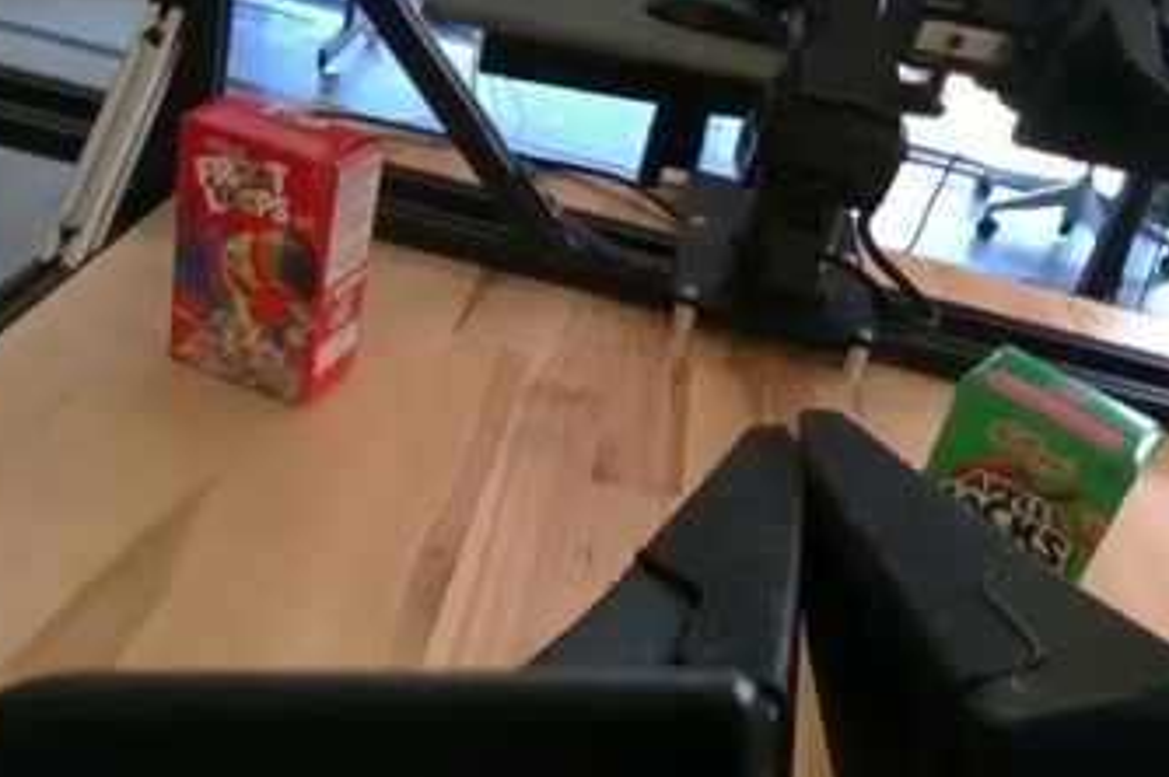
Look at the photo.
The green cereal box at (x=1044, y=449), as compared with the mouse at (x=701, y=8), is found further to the right in the image.
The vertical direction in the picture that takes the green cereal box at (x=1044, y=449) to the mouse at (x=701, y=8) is up.
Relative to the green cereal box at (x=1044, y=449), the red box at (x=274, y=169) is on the left in the image.
